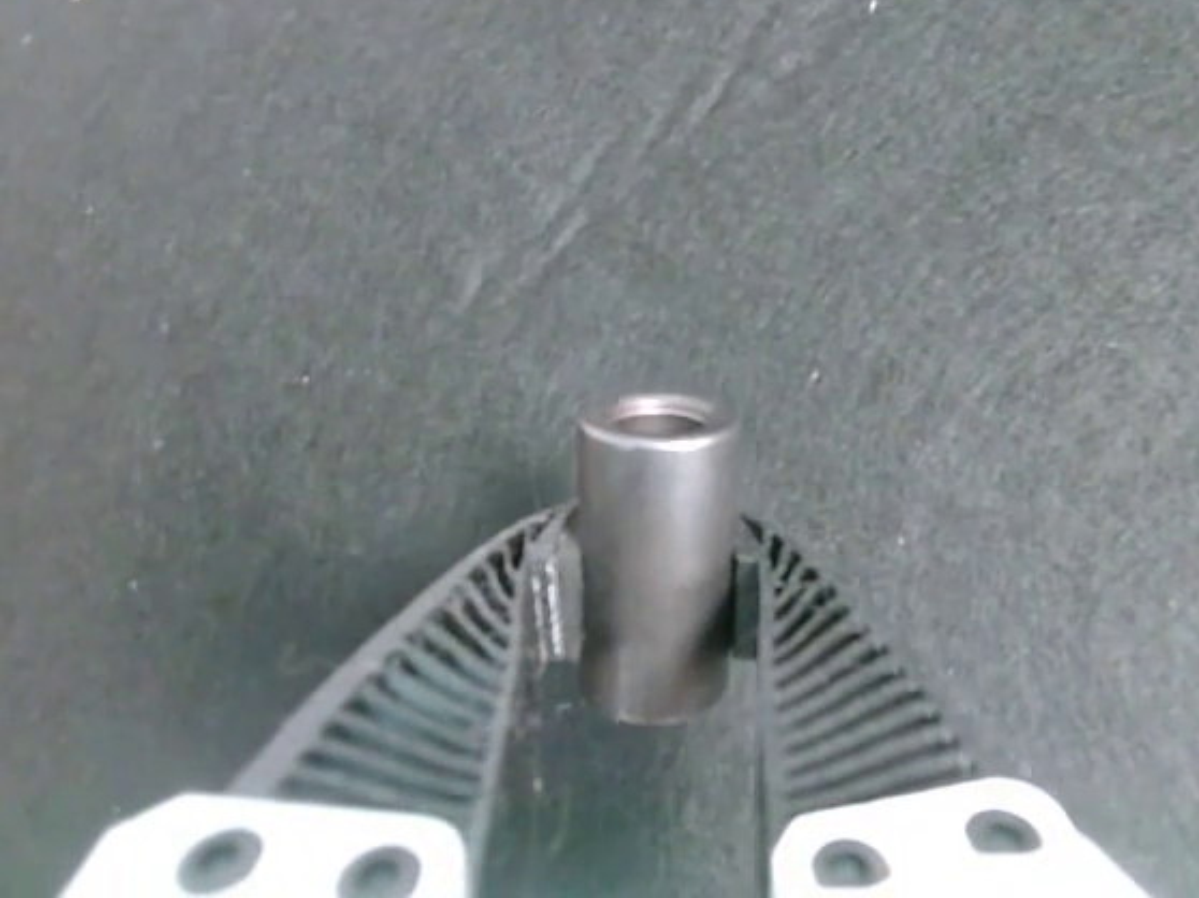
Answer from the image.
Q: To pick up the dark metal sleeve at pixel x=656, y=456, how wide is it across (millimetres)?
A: About 18 millimetres.
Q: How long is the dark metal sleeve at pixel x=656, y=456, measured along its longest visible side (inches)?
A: It measures roughly 1.6 inches.
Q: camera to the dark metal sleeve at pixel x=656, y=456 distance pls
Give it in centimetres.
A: 11.4 centimetres from the camera.
